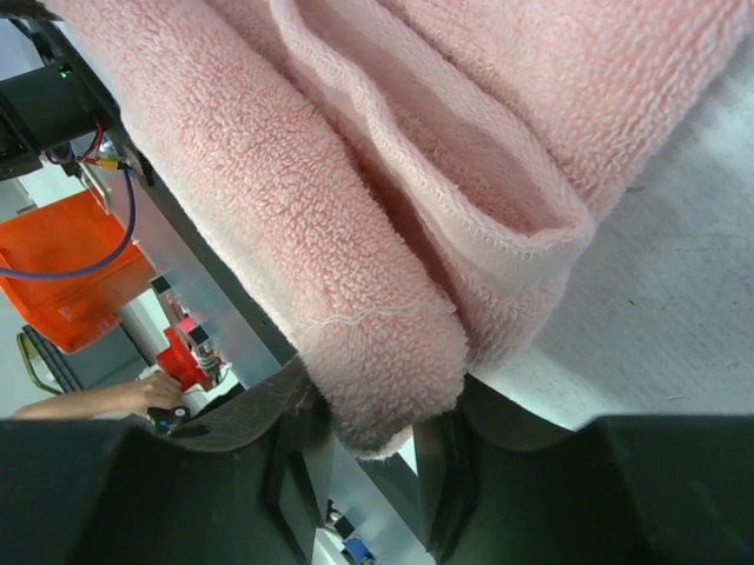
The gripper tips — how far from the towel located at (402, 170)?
About 2.6 inches straight-line.

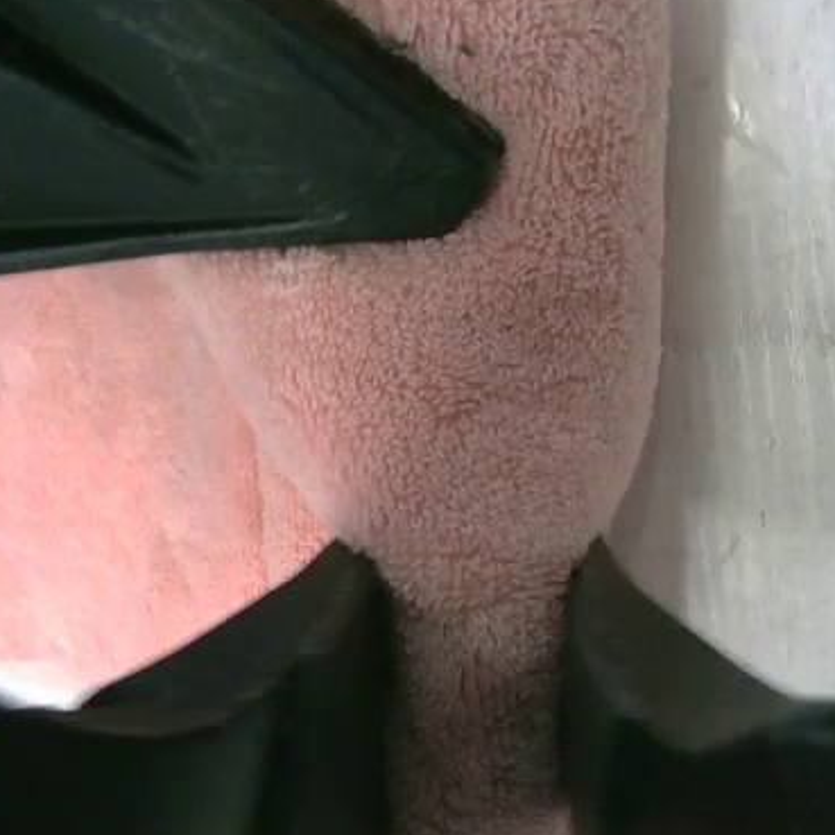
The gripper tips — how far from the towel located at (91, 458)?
About 4.6 inches straight-line.

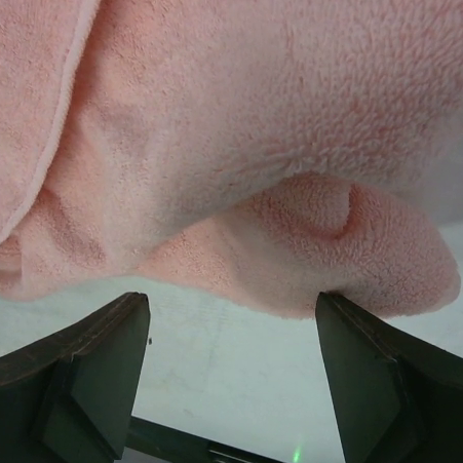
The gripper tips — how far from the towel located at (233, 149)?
About 2.5 inches straight-line.

